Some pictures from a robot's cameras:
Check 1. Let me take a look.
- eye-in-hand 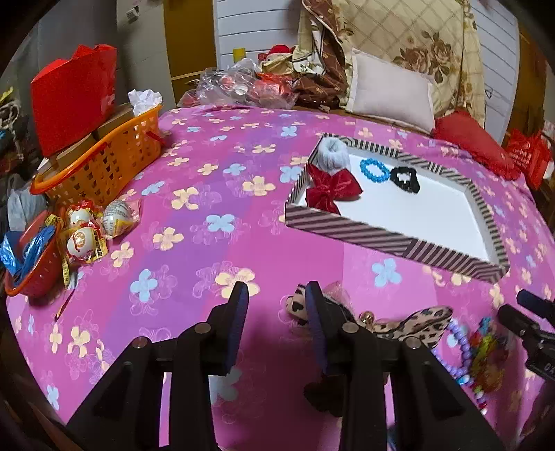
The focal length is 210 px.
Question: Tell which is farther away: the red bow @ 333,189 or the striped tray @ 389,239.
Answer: The red bow

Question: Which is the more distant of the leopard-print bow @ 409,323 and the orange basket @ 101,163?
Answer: The orange basket

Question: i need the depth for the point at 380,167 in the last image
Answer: About 13.6 inches

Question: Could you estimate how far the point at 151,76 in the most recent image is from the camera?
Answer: About 37.0 inches

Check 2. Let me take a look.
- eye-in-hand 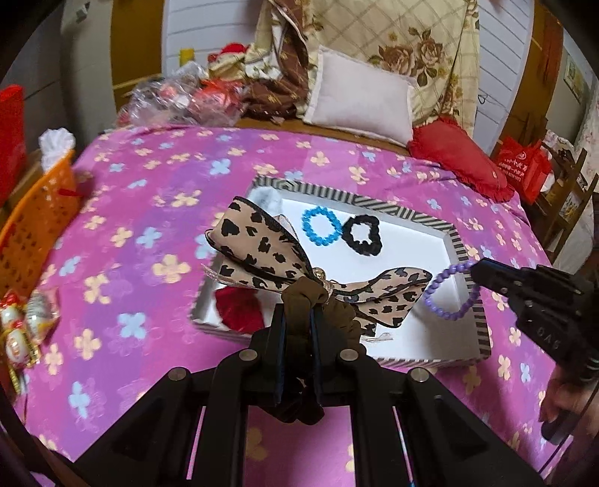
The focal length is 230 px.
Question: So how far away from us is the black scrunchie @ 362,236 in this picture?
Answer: About 12.6 inches

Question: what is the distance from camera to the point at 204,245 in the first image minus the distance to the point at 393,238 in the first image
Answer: About 1.4 inches

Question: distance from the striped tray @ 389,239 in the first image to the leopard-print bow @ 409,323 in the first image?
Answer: About 3.9 inches

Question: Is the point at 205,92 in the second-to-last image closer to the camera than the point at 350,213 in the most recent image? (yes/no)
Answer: No

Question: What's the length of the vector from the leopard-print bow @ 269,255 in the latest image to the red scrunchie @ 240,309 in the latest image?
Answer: About 3.9 inches

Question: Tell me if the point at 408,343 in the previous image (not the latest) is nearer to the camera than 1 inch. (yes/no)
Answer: No

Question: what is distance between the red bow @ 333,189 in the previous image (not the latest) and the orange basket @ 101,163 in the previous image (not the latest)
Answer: About 15.0 inches

